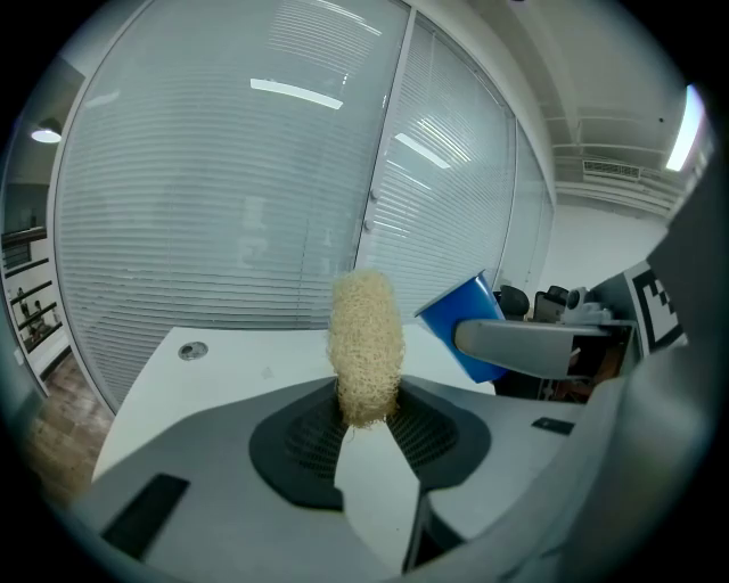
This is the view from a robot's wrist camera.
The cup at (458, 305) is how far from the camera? Looks like 10.1 cm.
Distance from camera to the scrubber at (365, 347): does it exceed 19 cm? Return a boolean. false
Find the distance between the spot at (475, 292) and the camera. The depth is 9.7 cm.
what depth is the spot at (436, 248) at About 66.8 cm from the camera.
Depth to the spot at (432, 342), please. About 53.0 cm.
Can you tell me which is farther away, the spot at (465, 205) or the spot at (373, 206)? I think the spot at (465, 205).
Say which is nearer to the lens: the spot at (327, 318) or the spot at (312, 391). Should be the spot at (312, 391).
